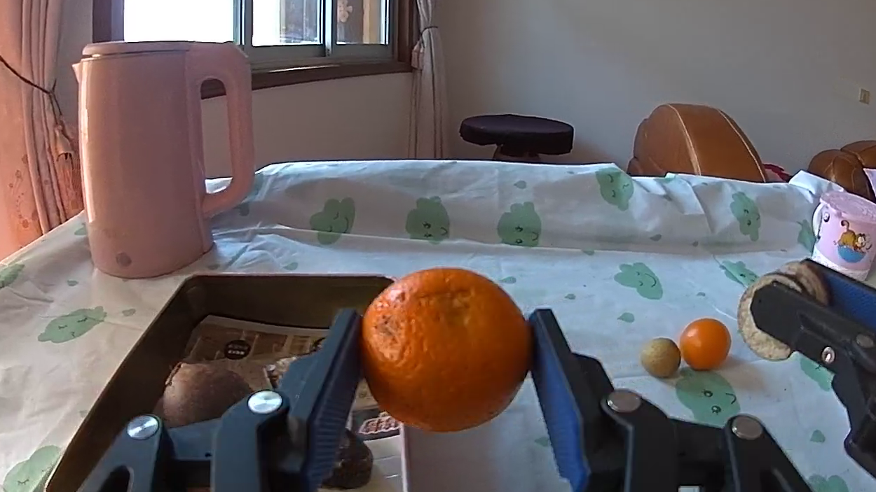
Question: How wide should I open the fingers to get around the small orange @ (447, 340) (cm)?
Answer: Approximately 4.4 centimetres.

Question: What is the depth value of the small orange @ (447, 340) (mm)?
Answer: Its depth is about 100 millimetres.

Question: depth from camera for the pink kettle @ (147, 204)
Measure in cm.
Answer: Depth: 32.3 centimetres.

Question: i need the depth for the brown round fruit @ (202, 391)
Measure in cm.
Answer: 16.2 centimetres or so.

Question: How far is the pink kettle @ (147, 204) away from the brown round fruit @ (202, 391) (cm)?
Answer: 24.3 centimetres or so.

